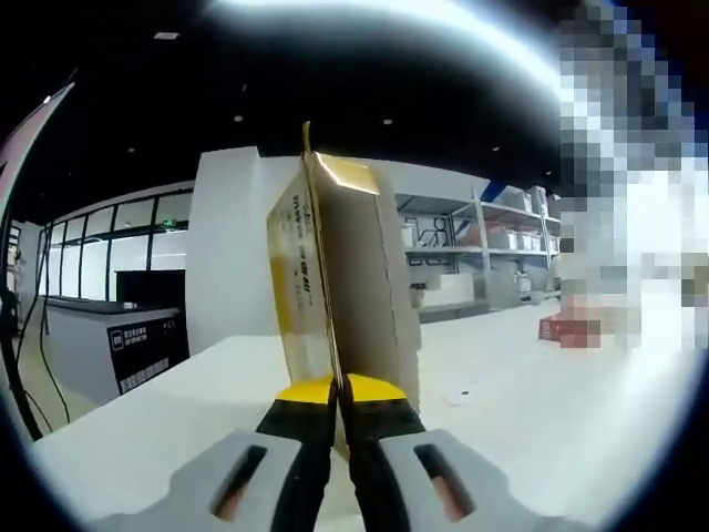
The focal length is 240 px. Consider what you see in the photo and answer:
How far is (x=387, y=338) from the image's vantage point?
14.5 cm

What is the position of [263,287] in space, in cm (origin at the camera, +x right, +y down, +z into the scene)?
(-84.1, 18.6, 221.7)

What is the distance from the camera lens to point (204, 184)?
2.214m

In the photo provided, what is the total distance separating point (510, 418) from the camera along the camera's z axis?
6.79 inches

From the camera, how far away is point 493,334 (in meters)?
0.547

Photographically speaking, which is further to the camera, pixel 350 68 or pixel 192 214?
pixel 192 214

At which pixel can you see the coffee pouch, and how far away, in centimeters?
(338,287), 14.9 centimeters

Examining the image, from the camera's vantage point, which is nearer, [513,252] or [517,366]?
[517,366]

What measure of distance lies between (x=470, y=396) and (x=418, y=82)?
239.0 centimetres

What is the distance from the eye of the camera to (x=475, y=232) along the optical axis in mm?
2357

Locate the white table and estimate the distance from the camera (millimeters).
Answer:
(521, 387), 231 millimeters

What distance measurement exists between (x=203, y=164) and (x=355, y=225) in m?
2.989

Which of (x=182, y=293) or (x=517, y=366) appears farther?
(x=182, y=293)

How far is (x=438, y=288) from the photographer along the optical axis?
204.6 centimetres

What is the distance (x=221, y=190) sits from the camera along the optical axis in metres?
2.246

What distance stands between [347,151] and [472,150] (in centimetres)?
163.8

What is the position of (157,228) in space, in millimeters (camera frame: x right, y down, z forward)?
(-2834, -593, 2618)

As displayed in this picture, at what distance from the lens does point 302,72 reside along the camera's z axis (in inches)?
59.29

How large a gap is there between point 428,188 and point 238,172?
2.282 metres
